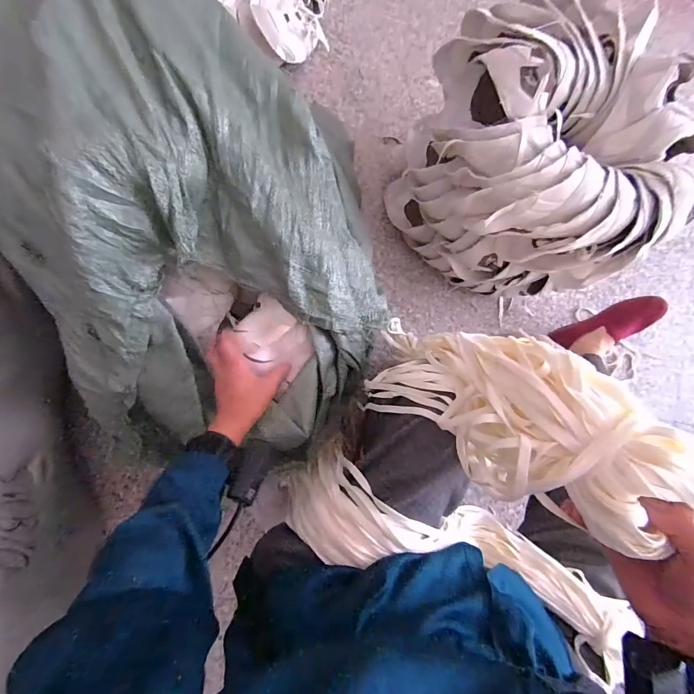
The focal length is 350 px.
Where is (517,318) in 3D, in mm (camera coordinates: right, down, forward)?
(421, -69, 854)

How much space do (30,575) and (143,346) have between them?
1.391ft

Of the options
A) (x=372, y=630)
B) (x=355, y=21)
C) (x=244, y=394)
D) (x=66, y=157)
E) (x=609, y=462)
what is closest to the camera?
(x=609, y=462)

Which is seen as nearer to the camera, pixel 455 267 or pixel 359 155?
pixel 455 267

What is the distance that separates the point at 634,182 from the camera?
1.714 feet

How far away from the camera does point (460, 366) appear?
37.6 cm

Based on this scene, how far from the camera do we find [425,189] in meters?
0.68

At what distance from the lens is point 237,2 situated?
76.5cm

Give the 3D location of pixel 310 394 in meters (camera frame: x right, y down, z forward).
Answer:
(-0.050, 0.068, 0.505)

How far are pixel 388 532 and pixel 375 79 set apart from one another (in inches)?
44.54

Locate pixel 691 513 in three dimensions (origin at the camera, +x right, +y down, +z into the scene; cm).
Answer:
(21.8, 10.5, 21.2)

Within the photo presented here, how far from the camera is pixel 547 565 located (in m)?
0.44

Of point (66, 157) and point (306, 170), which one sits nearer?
point (66, 157)

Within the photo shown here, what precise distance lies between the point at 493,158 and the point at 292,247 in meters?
0.35

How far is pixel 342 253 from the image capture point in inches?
20.44

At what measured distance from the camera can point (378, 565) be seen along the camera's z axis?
14.06 inches

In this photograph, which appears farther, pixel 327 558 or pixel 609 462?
pixel 327 558

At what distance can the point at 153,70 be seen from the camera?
1.357ft

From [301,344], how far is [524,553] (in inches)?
16.52

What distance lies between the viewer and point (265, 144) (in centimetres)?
49.3

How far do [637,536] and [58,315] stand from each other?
2.163 ft

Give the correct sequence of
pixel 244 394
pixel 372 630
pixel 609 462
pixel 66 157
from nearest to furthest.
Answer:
pixel 609 462, pixel 372 630, pixel 66 157, pixel 244 394

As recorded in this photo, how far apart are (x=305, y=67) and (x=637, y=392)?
1.18 m
